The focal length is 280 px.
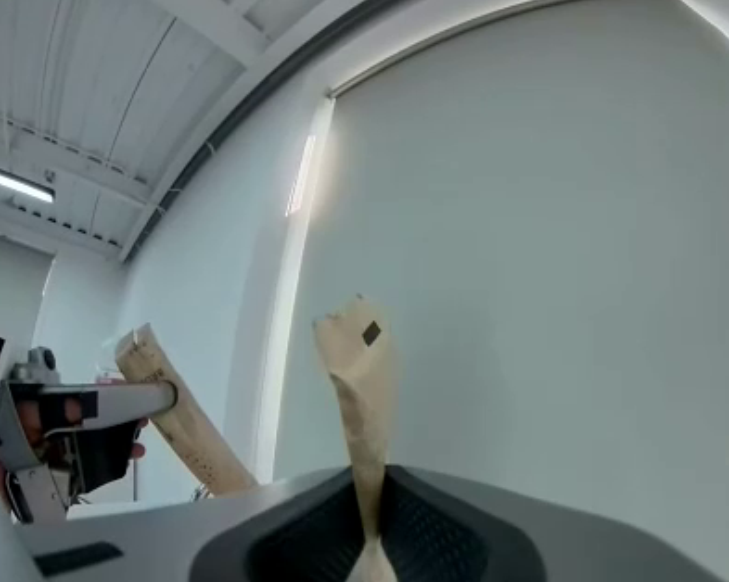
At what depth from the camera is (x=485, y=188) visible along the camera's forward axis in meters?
0.632

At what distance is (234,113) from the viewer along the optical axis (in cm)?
166.5

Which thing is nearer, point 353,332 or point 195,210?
point 353,332

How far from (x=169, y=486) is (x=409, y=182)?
145.4cm

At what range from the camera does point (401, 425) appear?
1.793ft

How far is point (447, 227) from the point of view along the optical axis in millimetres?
657

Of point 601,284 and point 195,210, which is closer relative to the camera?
point 601,284

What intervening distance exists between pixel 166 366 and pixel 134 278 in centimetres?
343.1

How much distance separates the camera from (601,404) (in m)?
0.350

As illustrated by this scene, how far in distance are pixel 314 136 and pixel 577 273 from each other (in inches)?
45.17

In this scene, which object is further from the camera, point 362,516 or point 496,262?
point 496,262

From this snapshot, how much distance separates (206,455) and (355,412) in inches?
7.90

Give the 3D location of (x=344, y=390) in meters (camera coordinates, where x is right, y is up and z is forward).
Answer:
(-0.007, -0.032, 0.086)

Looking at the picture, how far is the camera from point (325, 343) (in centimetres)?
9.2

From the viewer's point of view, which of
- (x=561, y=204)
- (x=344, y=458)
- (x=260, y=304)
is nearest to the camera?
(x=561, y=204)

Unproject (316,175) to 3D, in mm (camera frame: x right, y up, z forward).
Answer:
(-194, 471, 1104)

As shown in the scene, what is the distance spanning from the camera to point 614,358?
0.363 meters

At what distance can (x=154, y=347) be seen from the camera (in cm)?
20.7

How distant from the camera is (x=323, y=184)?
1047 mm

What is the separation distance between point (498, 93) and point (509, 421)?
882mm

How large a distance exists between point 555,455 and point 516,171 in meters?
0.605

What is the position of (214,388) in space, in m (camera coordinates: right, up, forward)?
(-0.466, -0.290, 0.772)

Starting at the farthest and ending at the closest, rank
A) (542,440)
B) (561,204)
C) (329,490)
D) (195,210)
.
1. (195,210)
2. (561,204)
3. (542,440)
4. (329,490)
